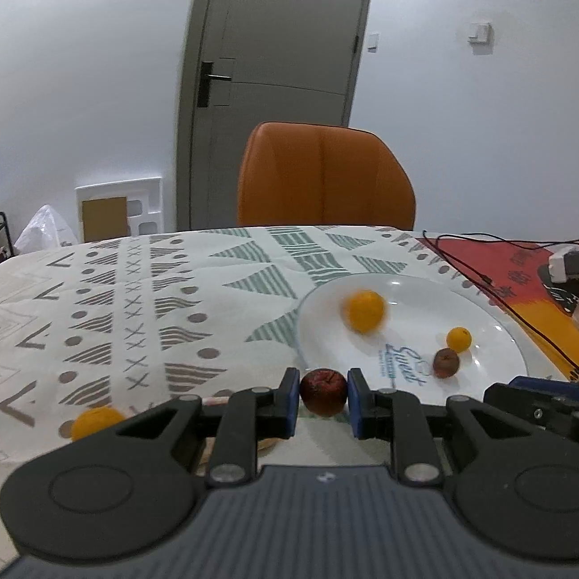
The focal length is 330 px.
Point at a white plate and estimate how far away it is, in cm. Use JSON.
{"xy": [394, 356], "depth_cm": 28.9}
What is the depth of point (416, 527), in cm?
4.5
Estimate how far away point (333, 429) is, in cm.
21.7
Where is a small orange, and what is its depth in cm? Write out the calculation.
Position in the image: (364, 308)
Edge pixels: (364, 289), (364, 333)
Apparent size = 333 − 289 = 44 px
Real size ≈ 4.0 cm
Distance = focal length × real size / apparent size = 330 × 4.0 / 44 = 30.0 cm
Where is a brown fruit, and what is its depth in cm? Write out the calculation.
Position in the image: (322, 389)
Edge pixels: (323, 368), (323, 416)
Apparent size = 416 − 368 = 48 px
Real size ≈ 2.0 cm
Distance = focal length × real size / apparent size = 330 × 2.0 / 48 = 13.8 cm
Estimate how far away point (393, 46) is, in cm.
117.6
